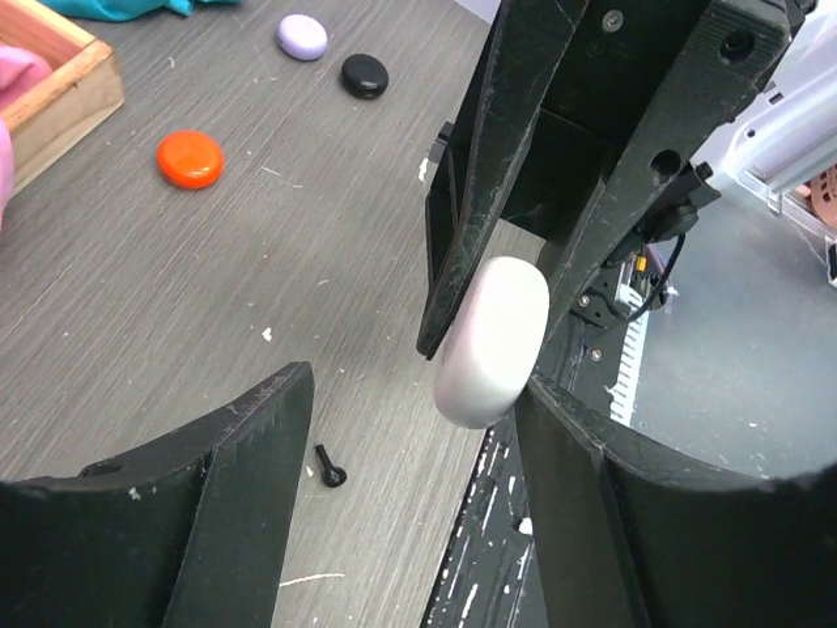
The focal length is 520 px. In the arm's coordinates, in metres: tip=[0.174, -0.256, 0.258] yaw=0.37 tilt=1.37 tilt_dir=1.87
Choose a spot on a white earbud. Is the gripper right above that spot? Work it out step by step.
White earbud: at (495, 336)
Where the gripper would land: (411, 373)
Offset right in the image ≈ 0.010 m
Offset up in the image ≈ -0.002 m
Image right, in the arm's axes = (cos(yaw), sin(yaw)) = (cos(0.37), sin(0.37)) = (0.932, 0.362)
Image up, in the arm's axes = (-sin(yaw), cos(yaw)) = (-0.362, 0.932)
Move = offset right × image right + offset up × image up = 0.010 × (0.932, 0.362) + (-0.002) × (-0.362, 0.932) = (0.010, 0.002) m
Goal = tip + move = (0.174, -0.256) + (0.010, 0.002) = (0.184, -0.254) m
Length of the move = √(0.010² + 0.002²) = 0.010 m
Lined up (within 0.02 m)? 0.010 < 0.02, so yes
